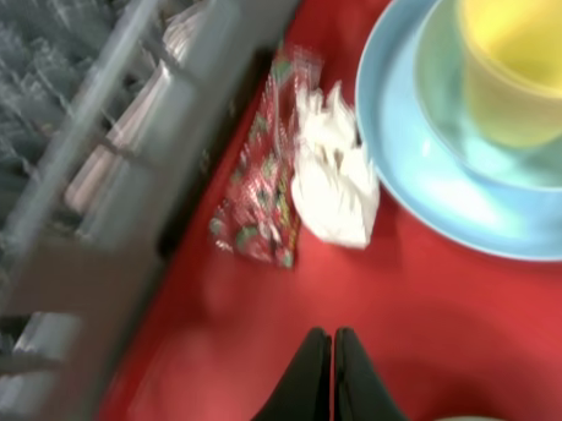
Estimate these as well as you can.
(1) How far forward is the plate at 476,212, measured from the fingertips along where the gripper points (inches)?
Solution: 4.7 in
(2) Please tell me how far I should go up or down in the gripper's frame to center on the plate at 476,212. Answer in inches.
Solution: down: 0.9 in
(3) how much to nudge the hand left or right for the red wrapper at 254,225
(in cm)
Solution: left: 4.6 cm
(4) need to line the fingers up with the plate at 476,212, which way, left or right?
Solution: right
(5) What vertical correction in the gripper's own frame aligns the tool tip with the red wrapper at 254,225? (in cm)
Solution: down: 4.1 cm
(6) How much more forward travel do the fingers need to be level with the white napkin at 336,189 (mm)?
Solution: 113 mm
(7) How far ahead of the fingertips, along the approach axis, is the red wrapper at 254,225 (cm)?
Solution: 13.6 cm
